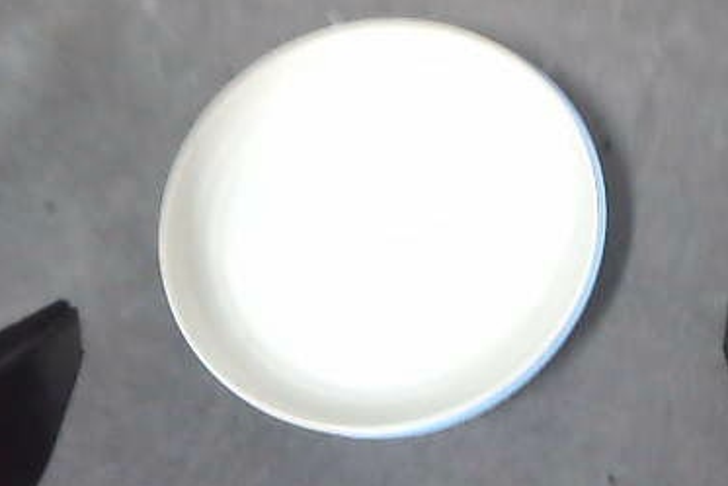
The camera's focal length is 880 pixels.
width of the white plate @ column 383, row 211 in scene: 0.212 m
